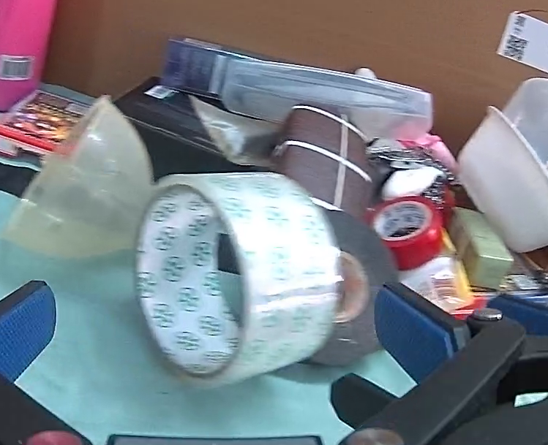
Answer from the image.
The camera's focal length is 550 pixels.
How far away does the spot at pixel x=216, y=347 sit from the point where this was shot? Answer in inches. It's roughly 9.7 inches from the lens.
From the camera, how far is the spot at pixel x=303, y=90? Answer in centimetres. Roughly 37.6 centimetres from the viewpoint.
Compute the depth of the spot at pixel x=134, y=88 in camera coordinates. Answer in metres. The camera is 0.390 metres from the spot at pixel x=134, y=88.
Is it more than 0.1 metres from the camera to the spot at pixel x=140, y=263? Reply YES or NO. YES
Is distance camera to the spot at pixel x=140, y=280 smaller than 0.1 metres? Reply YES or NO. NO
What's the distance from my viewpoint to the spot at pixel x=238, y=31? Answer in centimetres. It's 40.9 centimetres away.
